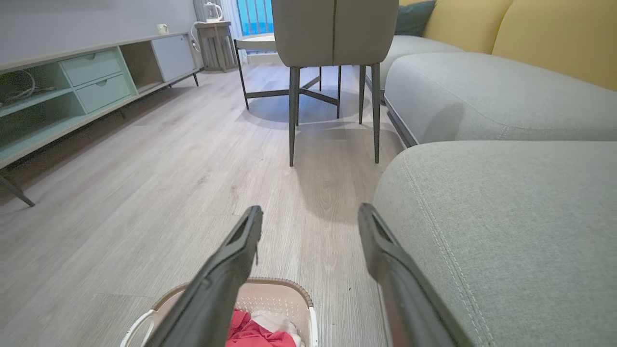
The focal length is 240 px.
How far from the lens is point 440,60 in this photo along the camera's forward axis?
3.592 ft

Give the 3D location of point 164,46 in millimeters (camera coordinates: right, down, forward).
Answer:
(-1222, -1078, 1996)

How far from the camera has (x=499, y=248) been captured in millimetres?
249

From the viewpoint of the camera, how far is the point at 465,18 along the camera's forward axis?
1.619 m

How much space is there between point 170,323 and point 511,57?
1853 millimetres

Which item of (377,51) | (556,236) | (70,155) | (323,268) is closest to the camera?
(556,236)

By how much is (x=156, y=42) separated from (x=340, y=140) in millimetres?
1782

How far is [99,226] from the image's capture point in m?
0.836

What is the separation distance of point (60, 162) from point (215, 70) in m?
2.304

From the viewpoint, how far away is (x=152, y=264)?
0.682m

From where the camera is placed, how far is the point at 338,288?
22.97 inches

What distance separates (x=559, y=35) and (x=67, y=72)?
2459 mm

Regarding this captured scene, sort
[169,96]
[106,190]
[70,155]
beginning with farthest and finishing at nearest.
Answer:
[169,96] → [70,155] → [106,190]

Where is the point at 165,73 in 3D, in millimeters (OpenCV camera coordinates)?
(-1209, -835, 1997)

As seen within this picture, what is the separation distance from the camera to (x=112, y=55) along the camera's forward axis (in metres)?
1.489

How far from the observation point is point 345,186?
0.927 meters

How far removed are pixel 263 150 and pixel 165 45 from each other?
1.595 metres

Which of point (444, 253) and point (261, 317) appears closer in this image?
point (444, 253)

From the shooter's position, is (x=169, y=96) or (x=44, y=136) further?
(x=169, y=96)

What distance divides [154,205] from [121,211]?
124mm

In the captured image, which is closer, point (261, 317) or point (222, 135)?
point (261, 317)

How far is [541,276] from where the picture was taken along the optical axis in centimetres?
21.6

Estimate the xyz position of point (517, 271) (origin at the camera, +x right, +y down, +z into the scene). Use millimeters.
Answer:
(207, 98, 227)
